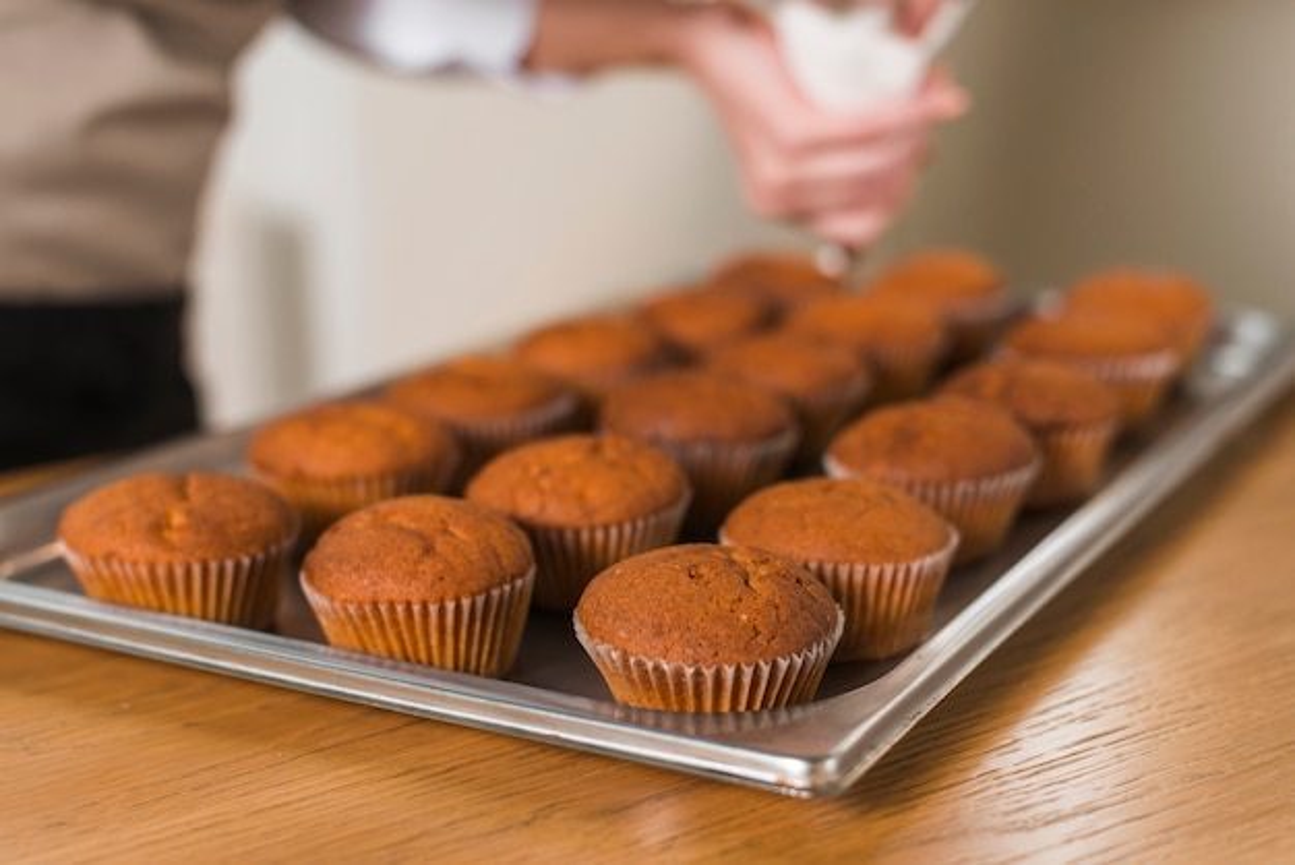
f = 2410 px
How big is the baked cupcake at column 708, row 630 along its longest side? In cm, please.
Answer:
7.1 centimetres.
